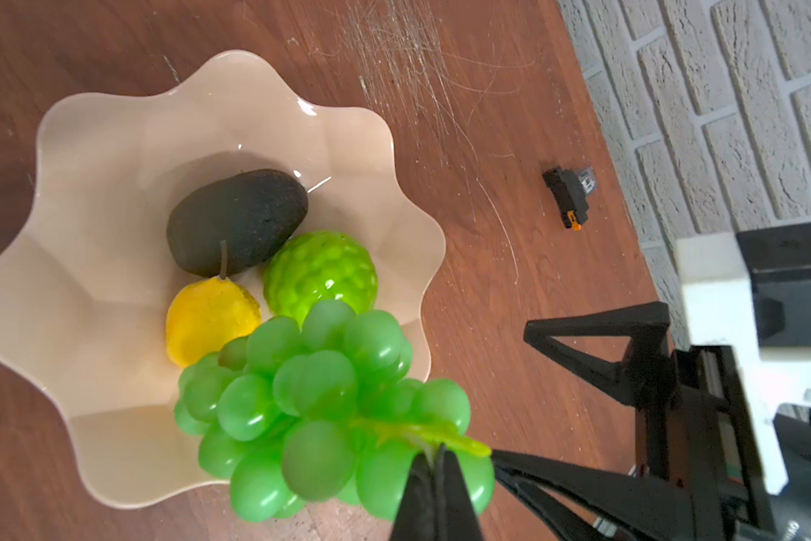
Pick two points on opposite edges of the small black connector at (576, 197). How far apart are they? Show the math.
Real size ≈ 6.6 cm
Edges: (564, 169), (587, 219)
Size in pixels = √((587 − 564)² + (219 − 169)²) = 55 px
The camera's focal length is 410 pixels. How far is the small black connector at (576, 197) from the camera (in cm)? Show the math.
Depth = focal length × real size / size in pixels = 410 × 6.6 / 55 = 49.2 cm
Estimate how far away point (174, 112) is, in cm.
25.5
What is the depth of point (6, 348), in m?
0.186
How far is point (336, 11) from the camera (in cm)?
38.7
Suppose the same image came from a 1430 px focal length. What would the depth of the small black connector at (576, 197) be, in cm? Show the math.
Depth = focal length × real size / size in pixels = 1430 × 6.6 / 55 = 171.6 cm
